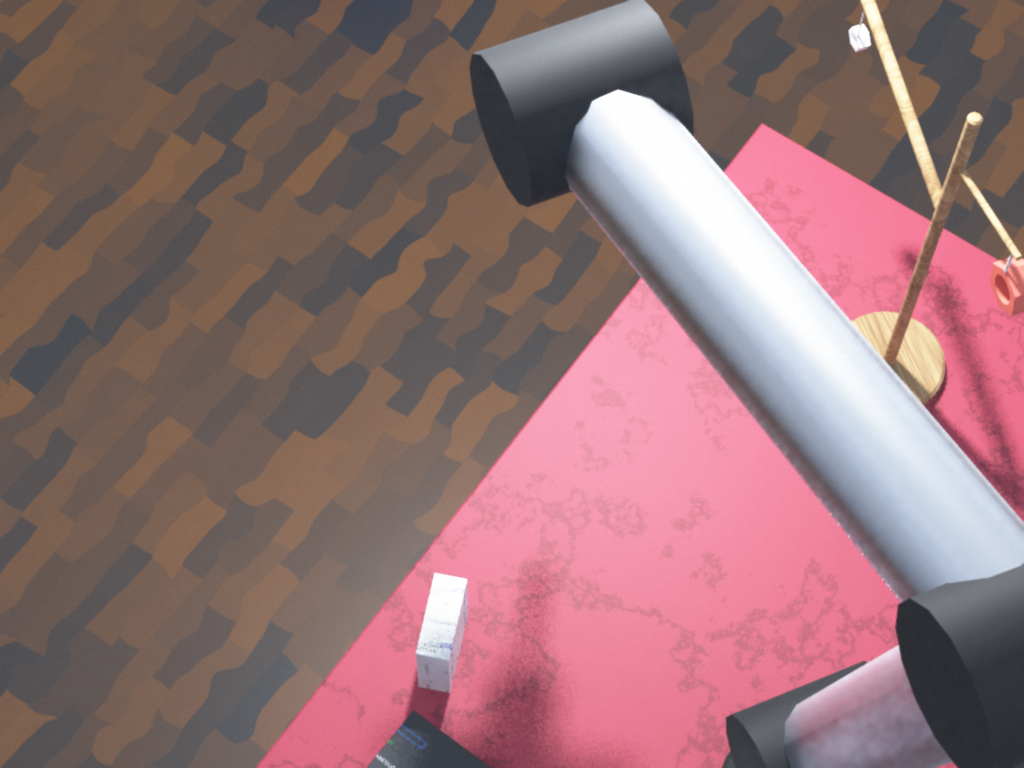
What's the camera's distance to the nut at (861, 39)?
approx. 1.85m
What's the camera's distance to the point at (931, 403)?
approx. 2.01m
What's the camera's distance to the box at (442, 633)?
approx. 1.81m
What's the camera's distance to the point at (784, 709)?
approx. 1.66m
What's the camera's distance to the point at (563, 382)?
approx. 2.02m
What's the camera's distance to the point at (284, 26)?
approx. 3.00m
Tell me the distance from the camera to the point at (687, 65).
approx. 2.97m
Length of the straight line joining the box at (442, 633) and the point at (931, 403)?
approx. 0.52m
